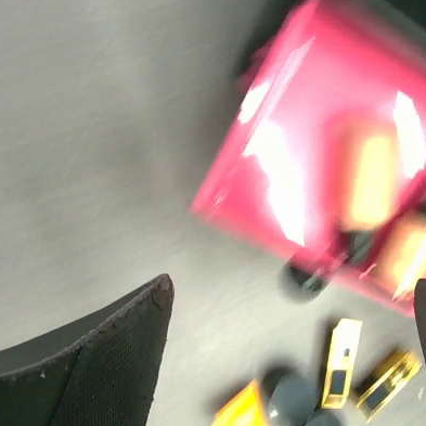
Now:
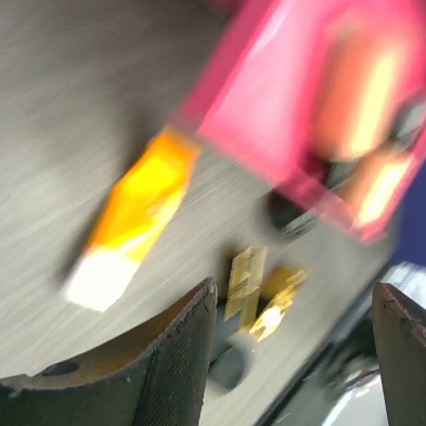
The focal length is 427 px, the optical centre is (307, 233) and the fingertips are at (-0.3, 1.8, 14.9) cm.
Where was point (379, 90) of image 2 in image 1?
[373, 164]
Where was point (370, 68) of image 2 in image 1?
[358, 148]
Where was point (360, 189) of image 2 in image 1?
[389, 258]
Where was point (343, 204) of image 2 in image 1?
[371, 274]
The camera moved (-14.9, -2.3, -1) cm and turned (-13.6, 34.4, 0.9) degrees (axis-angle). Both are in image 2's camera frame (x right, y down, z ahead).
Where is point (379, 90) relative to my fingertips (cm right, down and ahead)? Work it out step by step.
Same point in image 1: (373, 164)
Lens distortion: small
Corrected for the turn = (373, 164) rotated by (13.6, -34.4, -0.9) degrees = (93, 38)
Shift in x = 93 - 379 = -286 px
Pixels from centre = 93 - 307 = -214 px
Depth = (focal length * move right - pixels from centre * move ahead) / shift = (427 * (-14.9) - (-214) * (-1)) / (-286) = (-6362.3 - 214) / (-286) = -6576.3 / (-286) = 23.0 cm
Right of the camera = (x - centre x) * depth / focal length = (379 - 307) * 23.0 / 427 = 3.9 cm
Down from the camera = (y - centre y) * depth / focal length = (90 - 233) * 23.0 / 427 = -7.7 cm
Offset = (right, down, depth) - fingertips = (3.9, -7.7, 23.0) - (-0.3, 1.8, 14.9) = (4.2, -9.5, 8.1) cm
Between the fingers? no
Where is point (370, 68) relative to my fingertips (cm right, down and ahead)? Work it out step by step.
Same point in image 1: (358, 148)
Lens distortion: small
Corrected for the turn = (358, 148) rotated by (13.6, -34.4, -0.9) degrees = (72, 14)
Shift in x = 72 - 370 = -298 px
Pixels from centre = 72 - 307 = -235 px
Depth = (focal length * move right - pixels from centre * move ahead) / shift = (427 * (-14.9) - (-235) * (-1)) / (-298) = (-6362.3 - 235) / (-298) = -6597.3 / (-298) = 22.1 cm
Right of the camera = (x - centre x) * depth / focal length = (370 - 307) * 22.1 / 427 = 3.3 cm
Down from the camera = (y - centre y) * depth / focal length = (68 - 233) * 22.1 / 427 = -8.5 cm
Offset = (right, down, depth) - fingertips = (3.3, -8.5, 22.1) - (-0.3, 1.8, 14.9) = (3.6, -10.3, 7.2) cm
Between the fingers? no
